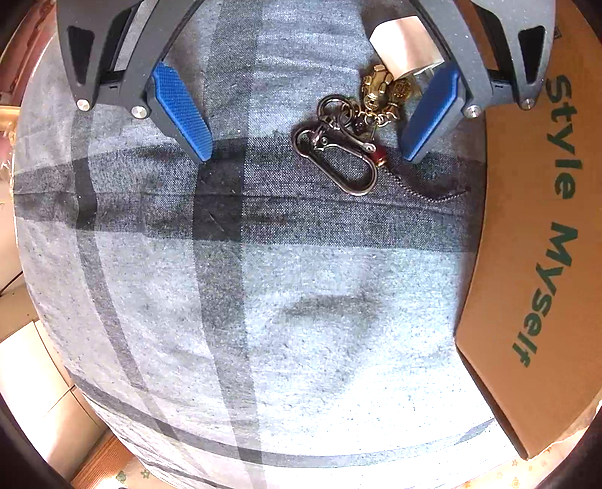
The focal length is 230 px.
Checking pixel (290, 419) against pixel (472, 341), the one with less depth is pixel (472, 341).
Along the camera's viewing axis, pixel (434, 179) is 0.104 m out.
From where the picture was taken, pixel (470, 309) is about 0.110 m away.
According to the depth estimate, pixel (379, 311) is 0.119 m from the camera.
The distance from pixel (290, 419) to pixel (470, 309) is 0.161 m.
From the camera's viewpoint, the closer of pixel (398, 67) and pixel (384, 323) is pixel (398, 67).
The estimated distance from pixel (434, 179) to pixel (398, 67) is 0.059 m.
